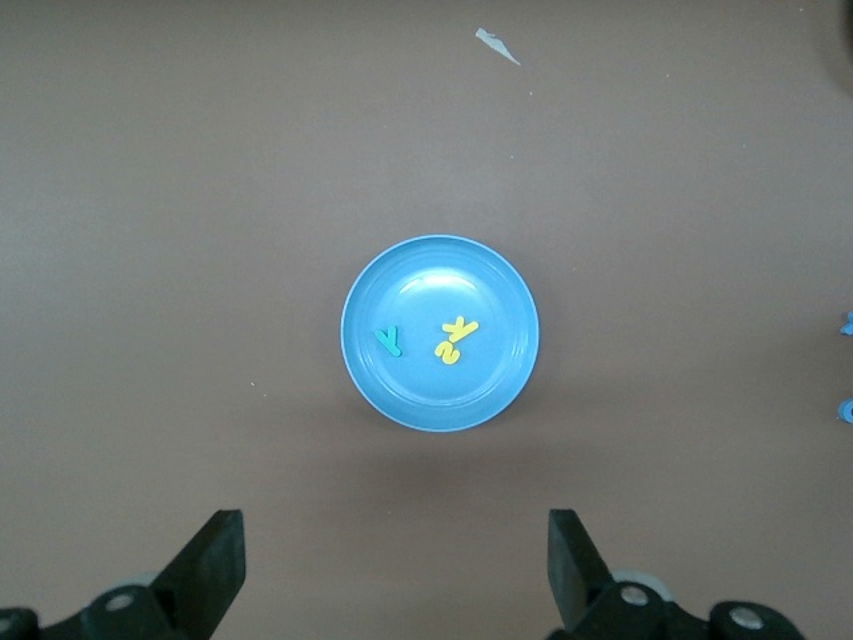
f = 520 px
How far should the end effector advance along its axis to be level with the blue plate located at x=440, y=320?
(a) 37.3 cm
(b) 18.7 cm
(a) 37.3 cm

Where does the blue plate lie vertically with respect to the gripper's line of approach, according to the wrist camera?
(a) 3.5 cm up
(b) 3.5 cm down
(a) 3.5 cm up

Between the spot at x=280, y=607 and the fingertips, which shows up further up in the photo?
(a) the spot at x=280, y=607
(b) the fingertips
(b) the fingertips

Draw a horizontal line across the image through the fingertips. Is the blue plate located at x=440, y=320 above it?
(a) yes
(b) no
(a) yes

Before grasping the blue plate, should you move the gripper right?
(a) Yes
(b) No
(a) Yes

